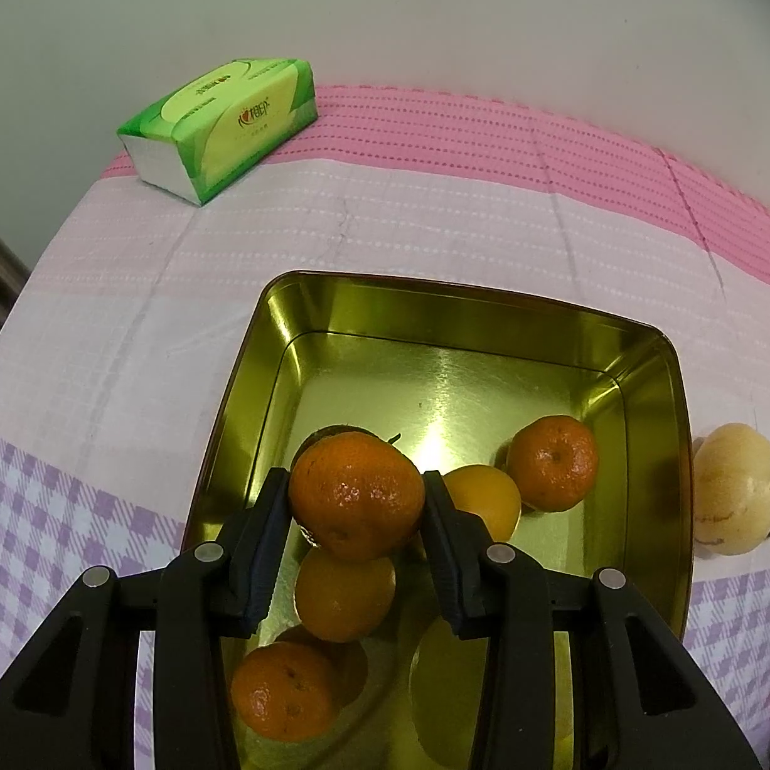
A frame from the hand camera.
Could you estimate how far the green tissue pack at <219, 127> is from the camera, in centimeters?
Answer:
approx. 20.0 cm
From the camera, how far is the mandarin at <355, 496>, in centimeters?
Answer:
approx. 9.2 cm
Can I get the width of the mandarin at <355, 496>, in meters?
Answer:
approx. 0.037 m
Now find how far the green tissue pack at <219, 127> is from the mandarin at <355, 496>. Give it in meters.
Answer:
approx. 0.236 m
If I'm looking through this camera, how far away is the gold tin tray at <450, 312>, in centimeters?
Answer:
approx. 14.7 cm
